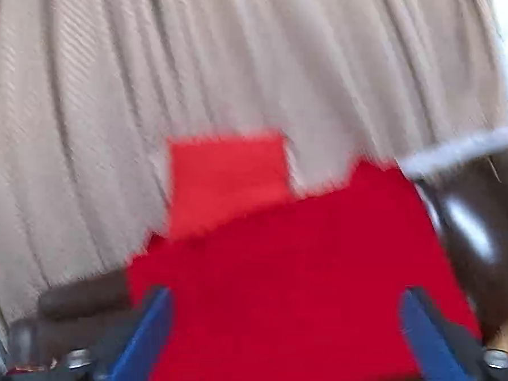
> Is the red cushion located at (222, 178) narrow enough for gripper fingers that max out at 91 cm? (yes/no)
Yes.
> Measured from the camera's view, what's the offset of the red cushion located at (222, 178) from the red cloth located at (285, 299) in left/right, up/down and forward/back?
Left by 20.2 cm, up by 31.9 cm, forward by 24.5 cm.
